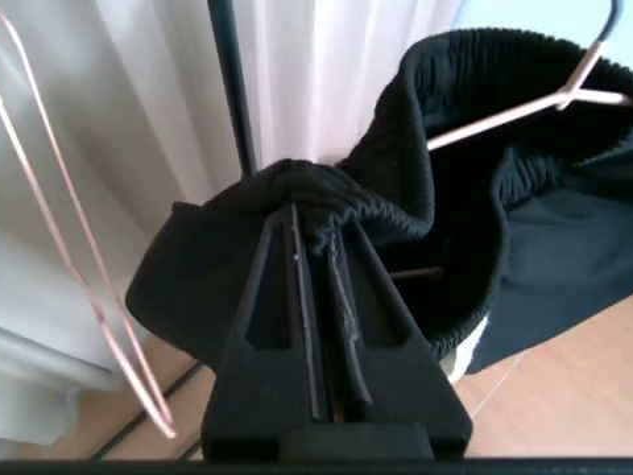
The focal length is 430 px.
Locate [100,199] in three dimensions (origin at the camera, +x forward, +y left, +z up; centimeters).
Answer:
(85.4, 44.7, 7.7)

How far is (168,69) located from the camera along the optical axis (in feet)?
2.467

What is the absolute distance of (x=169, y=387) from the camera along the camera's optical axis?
126.9 cm

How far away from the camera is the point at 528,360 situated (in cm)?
133.2

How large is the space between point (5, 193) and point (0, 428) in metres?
0.679

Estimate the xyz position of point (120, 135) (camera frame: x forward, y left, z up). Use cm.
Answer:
(72.6, 34.3, 17.9)

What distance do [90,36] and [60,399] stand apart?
106.1cm

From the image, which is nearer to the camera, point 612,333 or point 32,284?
point 32,284

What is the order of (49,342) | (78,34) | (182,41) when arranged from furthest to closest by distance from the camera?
(49,342) > (182,41) > (78,34)

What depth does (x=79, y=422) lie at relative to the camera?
121.6 centimetres

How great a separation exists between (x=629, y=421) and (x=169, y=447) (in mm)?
1284

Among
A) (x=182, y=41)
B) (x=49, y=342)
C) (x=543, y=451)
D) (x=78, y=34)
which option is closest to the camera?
(x=78, y=34)

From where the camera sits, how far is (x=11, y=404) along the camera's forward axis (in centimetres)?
97.0

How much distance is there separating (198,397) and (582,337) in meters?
1.177

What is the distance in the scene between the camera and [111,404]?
124.3cm

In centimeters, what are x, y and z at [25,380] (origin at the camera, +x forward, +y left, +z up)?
(100.4, 72.6, -35.8)

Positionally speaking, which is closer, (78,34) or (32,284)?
(78,34)

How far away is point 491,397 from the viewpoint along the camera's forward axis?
1.280m

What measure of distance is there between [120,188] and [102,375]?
0.626 m

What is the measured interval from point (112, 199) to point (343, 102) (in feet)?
2.307

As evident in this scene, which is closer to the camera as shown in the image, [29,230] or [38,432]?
[29,230]

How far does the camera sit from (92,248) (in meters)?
0.880

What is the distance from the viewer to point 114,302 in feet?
3.409
